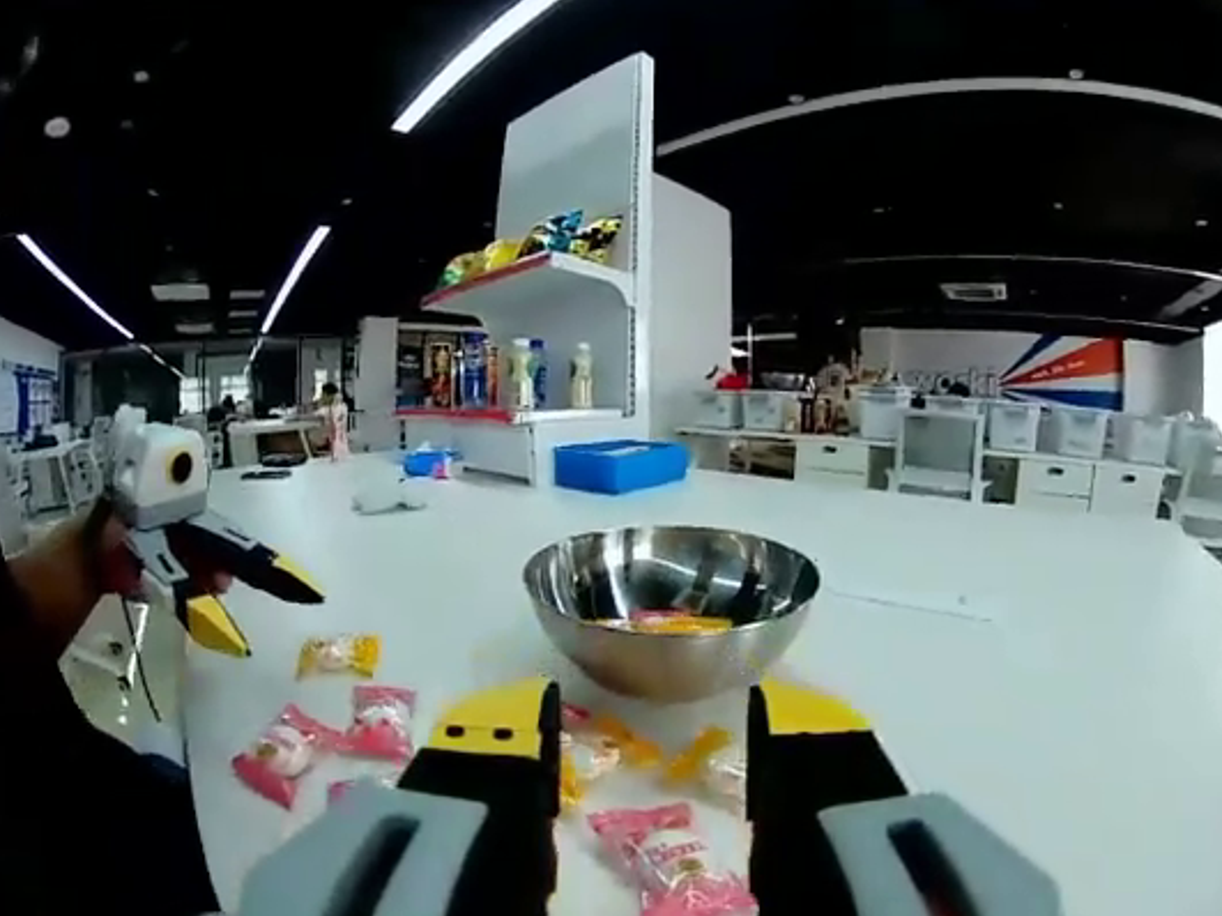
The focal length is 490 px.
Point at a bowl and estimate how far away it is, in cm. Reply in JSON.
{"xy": [673, 604], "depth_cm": 38.0}
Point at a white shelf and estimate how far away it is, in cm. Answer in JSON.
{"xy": [562, 337], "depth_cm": 137.5}
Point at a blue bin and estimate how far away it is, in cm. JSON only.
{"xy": [620, 466], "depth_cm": 99.4}
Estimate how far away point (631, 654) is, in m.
0.24
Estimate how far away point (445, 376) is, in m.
1.43
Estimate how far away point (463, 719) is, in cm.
7.3
